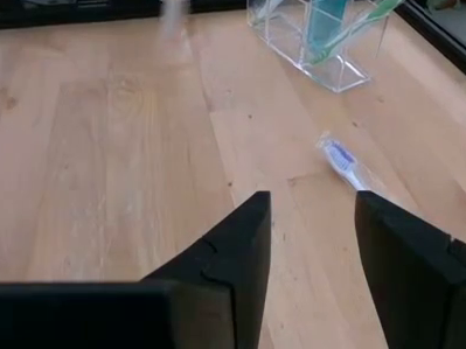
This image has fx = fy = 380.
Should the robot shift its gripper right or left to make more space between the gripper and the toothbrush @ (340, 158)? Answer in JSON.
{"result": "left"}

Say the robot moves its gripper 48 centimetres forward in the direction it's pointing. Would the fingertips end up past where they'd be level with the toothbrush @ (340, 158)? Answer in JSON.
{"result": true}

